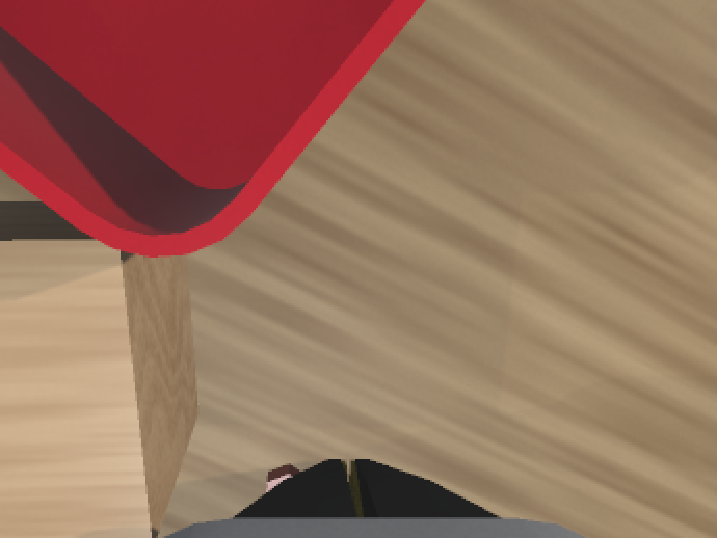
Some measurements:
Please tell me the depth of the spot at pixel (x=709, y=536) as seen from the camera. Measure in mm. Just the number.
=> 158
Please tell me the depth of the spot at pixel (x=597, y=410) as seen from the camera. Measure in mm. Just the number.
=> 147
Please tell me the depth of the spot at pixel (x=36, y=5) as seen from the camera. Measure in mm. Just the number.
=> 113
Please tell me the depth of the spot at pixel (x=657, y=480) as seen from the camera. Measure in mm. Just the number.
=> 153
